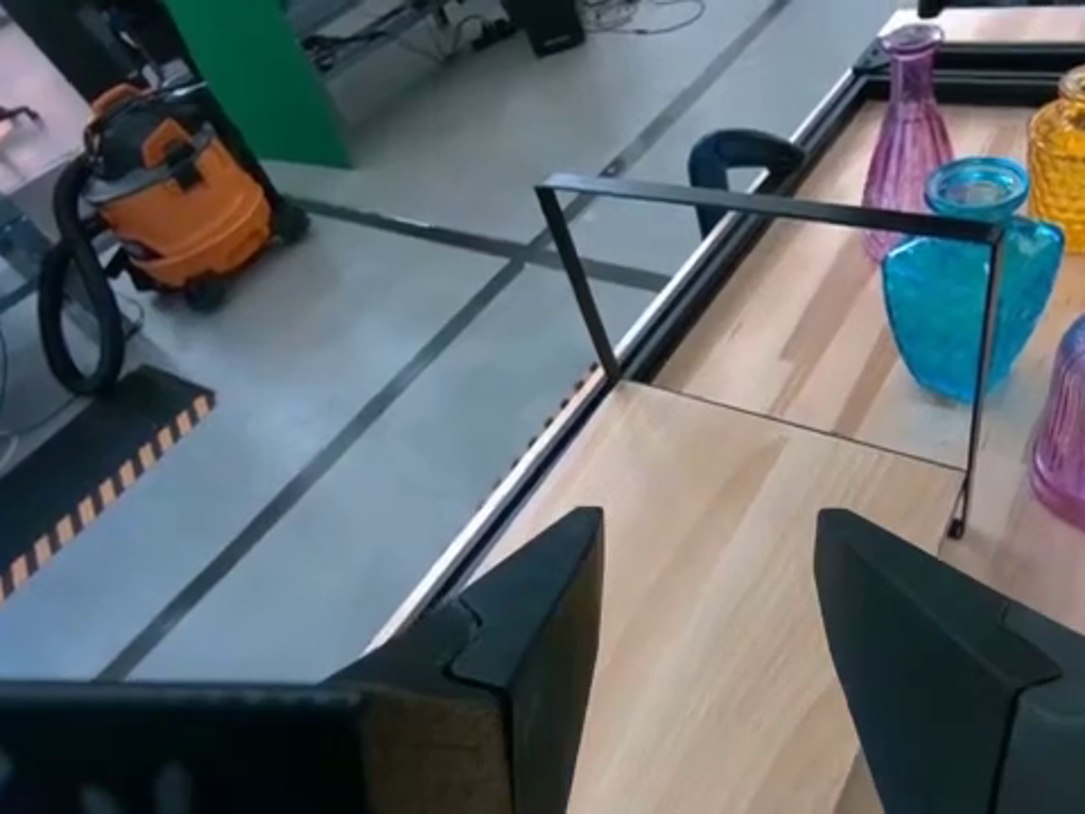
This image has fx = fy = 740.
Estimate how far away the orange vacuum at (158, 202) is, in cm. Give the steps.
True span ≈ 82.6 cm
Edge pixels: (39, 296), (241, 137)
Span in pixels = √((241 − 39)² + (296 − 137)²) = 257 px
Distance = focal length × true span ÷ span in pixels = 740 × 82.6 ÷ 257 = 237.8 cm
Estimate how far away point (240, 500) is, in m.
1.79
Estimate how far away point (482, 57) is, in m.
3.46
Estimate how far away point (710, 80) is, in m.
2.73
